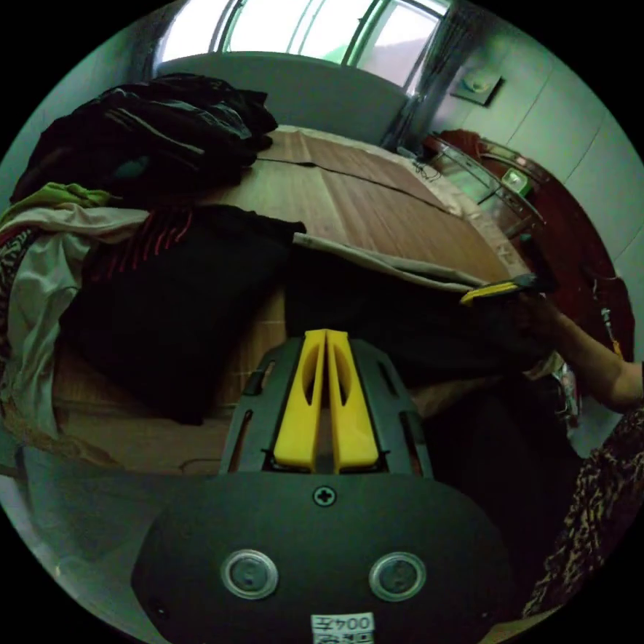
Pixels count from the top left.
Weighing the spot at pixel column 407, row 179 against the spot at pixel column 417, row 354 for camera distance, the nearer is the spot at pixel column 417, row 354.
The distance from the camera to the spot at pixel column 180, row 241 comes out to 13 inches.
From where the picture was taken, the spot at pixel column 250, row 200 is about 20 inches away.
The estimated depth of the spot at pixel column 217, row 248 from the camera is 14 inches.
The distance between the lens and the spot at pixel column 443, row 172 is 60 inches.
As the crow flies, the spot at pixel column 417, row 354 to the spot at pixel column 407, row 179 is 54 inches.
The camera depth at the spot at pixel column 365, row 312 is 15 inches.
